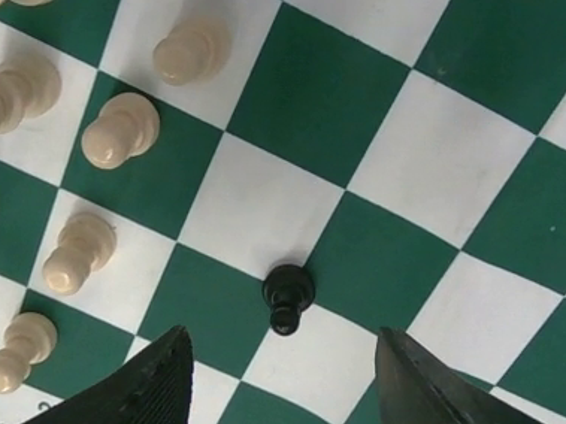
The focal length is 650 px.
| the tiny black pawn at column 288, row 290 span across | 1.4 cm. |
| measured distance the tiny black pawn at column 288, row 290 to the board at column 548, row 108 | 8.5 cm. |
